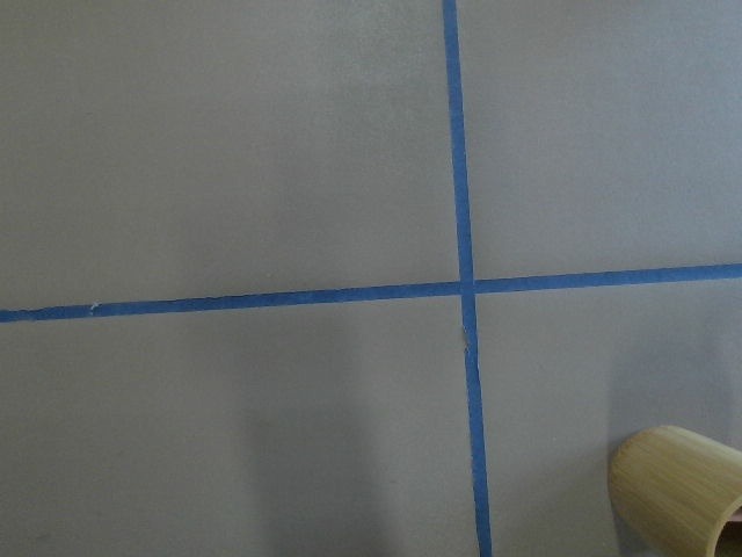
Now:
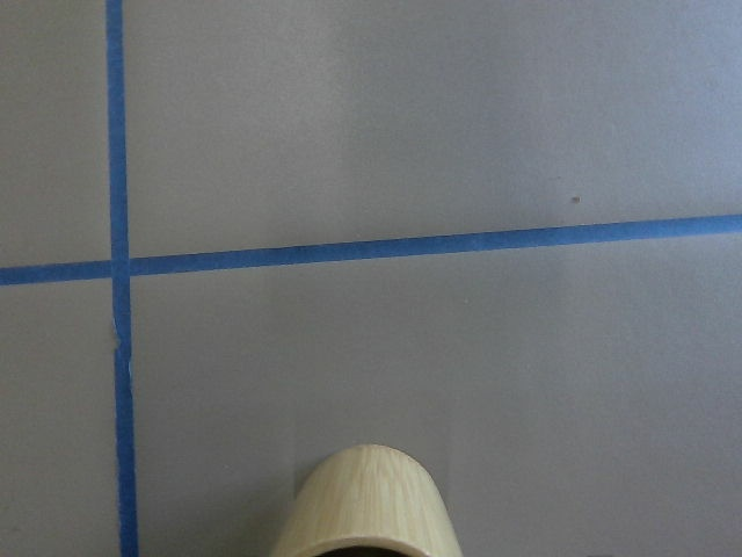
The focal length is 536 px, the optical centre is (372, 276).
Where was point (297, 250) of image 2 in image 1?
[605, 274]
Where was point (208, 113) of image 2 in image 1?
[531, 167]
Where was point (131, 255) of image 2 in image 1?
[475, 278]
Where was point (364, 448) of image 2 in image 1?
[668, 428]
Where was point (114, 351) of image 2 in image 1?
[465, 350]
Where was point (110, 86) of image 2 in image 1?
[454, 147]
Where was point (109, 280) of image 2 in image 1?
[459, 296]
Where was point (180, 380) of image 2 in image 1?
[516, 373]
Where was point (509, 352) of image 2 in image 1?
out of view
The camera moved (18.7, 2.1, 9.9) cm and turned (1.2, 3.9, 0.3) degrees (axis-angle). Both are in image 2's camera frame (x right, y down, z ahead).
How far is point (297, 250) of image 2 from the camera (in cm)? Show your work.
In image 1: (605, 274)
Lens distortion: small
With the camera's turn undone = (605, 274) rotated by (-1.2, -3.9, -0.3) degrees = (563, 284)
Disparity in x = 563 − 297 = 266 px
Pixels from centre = 563 − 372 = 191 px
Depth = (focal length × move right − pixels from centre × move ahead) / disparity = (536 × 18.7 − 191 × 9.9) / 266 = (10023.2 − 1890.9) / 266 = 8132.3 / 266 = 30.6 cm
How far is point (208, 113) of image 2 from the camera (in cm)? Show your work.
In image 1: (531, 167)
Lens distortion: small
With the camera's turn undone = (531, 167) rotated by (-1.2, -3.9, -0.3) degrees = (491, 180)
Disparity in x = 491 − 208 = 283 px
Pixels from centre = 491 − 372 = 119 px
Depth = (focal length × move right − pixels from centre × move ahead) / disparity = (536 × 18.7 − 119 × 9.9) / 283 = (10023.2 − 1178.1) / 283 = 8845.1 / 283 = 31.3 cm
